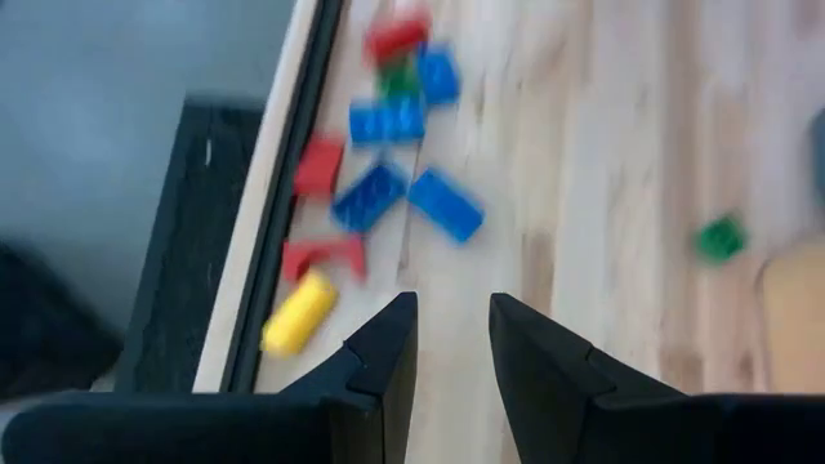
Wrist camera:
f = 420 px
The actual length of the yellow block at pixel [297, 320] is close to 65 mm.
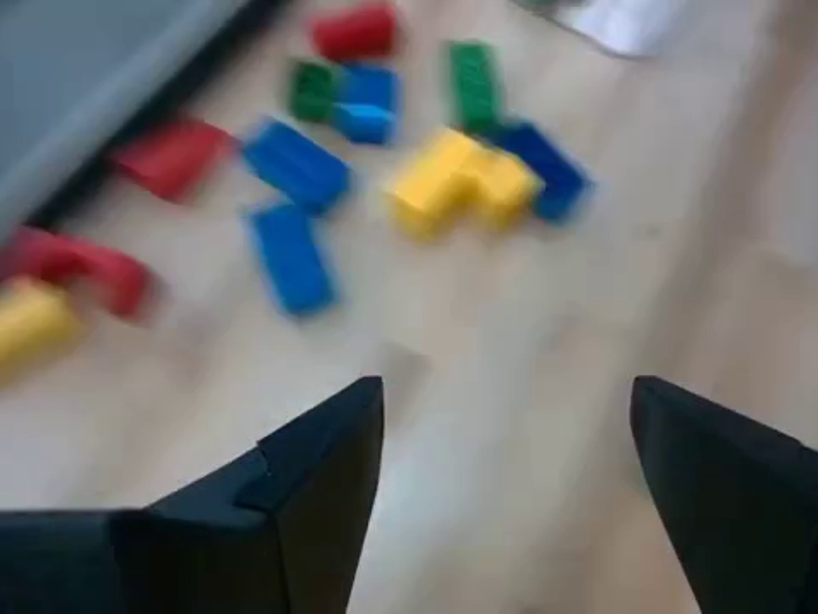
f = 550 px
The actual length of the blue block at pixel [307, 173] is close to 63 mm.
